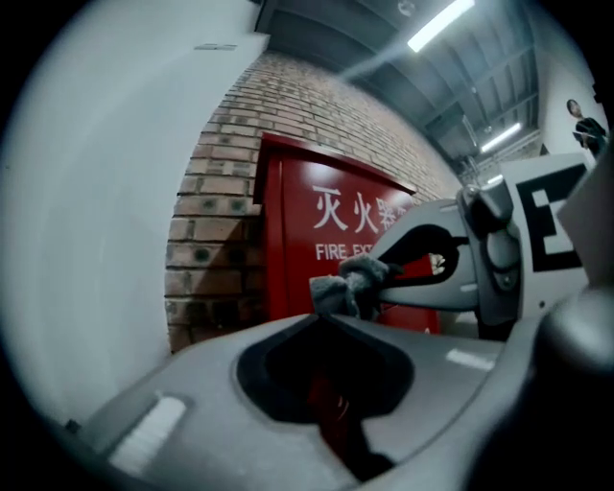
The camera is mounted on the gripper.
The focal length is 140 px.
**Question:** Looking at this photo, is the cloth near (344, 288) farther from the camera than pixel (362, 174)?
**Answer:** no

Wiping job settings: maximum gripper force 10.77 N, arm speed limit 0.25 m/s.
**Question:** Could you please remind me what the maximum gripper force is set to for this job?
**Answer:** The maximum gripper force is set to 10.77 N.

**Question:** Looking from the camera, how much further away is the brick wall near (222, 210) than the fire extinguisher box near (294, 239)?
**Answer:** Estimated 158 mm.

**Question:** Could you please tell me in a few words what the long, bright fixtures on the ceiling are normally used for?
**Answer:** Lighting the room

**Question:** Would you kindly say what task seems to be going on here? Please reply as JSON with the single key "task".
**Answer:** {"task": "wiping the red cabinet with a grey cloth"}

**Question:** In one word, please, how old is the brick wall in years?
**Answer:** Unknown

